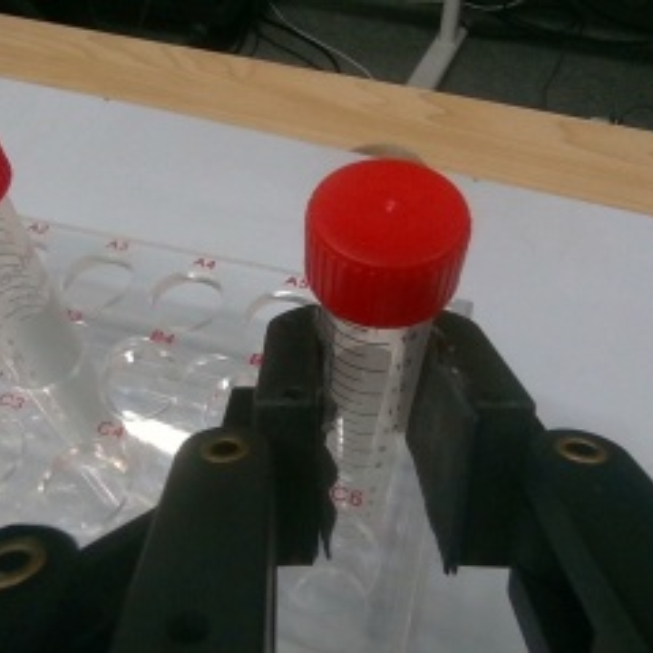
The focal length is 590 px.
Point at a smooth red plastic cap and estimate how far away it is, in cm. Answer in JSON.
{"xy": [387, 213], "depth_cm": 5.9}
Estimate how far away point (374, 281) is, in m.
0.057
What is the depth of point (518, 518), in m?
0.076
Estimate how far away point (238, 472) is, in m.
0.067
